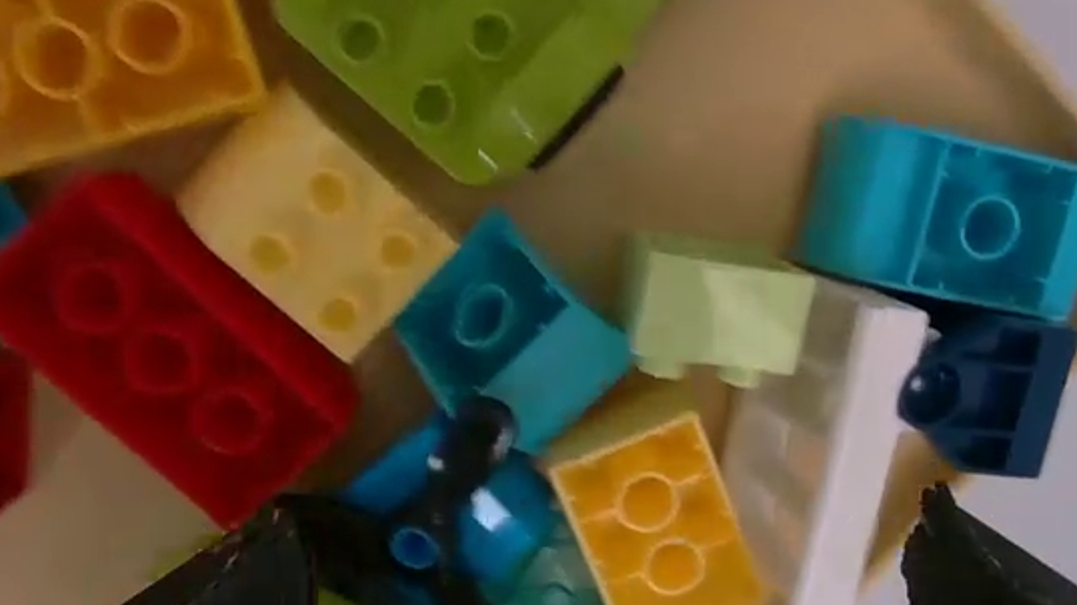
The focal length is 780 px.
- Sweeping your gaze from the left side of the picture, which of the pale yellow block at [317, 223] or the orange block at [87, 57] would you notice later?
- the pale yellow block
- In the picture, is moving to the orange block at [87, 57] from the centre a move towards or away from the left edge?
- towards
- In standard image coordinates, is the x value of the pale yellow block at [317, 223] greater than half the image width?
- no
